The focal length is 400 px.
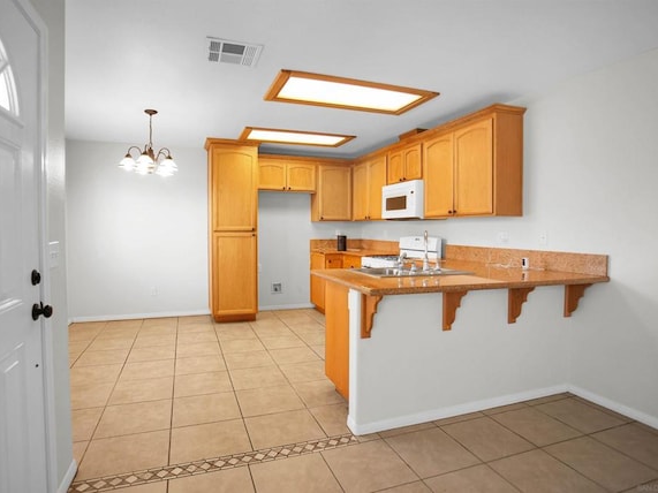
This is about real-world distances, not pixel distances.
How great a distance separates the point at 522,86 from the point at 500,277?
155 centimetres

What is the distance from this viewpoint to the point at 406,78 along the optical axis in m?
2.98

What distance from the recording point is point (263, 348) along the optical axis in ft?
13.4

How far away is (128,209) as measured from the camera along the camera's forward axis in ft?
17.2

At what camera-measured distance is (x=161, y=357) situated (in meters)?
3.80

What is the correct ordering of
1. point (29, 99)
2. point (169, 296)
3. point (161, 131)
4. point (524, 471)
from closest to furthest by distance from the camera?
point (29, 99)
point (524, 471)
point (161, 131)
point (169, 296)

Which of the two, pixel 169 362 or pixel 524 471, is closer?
pixel 524 471

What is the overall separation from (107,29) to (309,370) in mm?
2827

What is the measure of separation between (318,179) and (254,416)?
3.73m

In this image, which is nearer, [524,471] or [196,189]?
[524,471]

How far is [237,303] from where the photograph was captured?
16.7ft

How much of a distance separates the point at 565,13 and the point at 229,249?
405cm

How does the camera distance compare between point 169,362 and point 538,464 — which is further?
point 169,362

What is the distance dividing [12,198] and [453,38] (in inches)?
92.9

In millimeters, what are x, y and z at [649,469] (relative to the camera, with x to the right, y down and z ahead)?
(1630, 1135, 2040)

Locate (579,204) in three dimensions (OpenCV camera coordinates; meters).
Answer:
(1.82, -0.31, 2.92)

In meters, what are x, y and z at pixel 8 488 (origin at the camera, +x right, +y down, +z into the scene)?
(-1.05, 0.79, 1.29)

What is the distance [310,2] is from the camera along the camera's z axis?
202 cm

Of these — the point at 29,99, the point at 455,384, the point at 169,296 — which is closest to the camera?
the point at 29,99

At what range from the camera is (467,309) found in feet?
8.59

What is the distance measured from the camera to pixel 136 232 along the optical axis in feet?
17.4

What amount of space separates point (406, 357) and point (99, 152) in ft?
15.5

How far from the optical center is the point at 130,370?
11.3 ft
